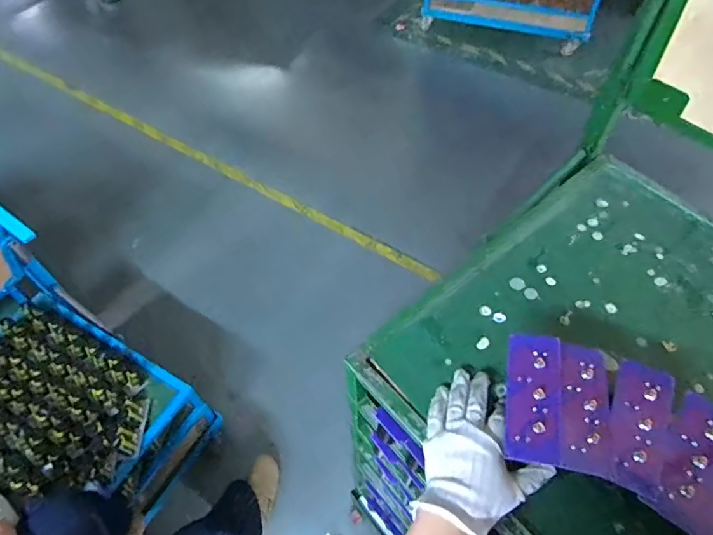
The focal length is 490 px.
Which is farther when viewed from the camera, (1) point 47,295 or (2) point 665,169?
(1) point 47,295

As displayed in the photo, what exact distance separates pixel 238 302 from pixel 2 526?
3.636ft

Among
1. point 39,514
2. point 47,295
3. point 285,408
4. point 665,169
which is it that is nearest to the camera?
point 665,169

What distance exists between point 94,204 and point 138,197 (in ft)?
0.616

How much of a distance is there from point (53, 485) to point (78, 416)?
0.485 feet

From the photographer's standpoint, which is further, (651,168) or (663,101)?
(651,168)

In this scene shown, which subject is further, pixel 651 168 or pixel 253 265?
pixel 253 265

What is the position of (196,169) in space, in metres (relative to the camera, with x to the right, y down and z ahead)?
(-0.698, -0.426, 2.135)

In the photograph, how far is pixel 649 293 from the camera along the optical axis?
26.00 inches

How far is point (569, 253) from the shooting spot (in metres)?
0.698

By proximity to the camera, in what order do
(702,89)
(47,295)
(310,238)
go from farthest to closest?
(310,238), (47,295), (702,89)

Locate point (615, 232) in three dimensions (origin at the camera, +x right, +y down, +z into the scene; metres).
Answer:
(0.378, -0.051, 0.714)

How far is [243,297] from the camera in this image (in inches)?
73.20

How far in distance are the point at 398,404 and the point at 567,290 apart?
0.285 meters

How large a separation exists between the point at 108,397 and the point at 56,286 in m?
0.390

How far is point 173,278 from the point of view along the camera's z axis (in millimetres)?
1817

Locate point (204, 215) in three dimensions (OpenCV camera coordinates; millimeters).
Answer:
(-610, -210, 1960)

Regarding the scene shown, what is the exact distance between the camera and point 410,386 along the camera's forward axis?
58.6cm

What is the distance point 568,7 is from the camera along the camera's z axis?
96.69 inches

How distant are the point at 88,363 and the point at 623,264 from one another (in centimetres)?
118.0

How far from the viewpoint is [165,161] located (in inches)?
86.97

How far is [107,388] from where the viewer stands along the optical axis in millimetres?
1173

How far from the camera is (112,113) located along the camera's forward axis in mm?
2377
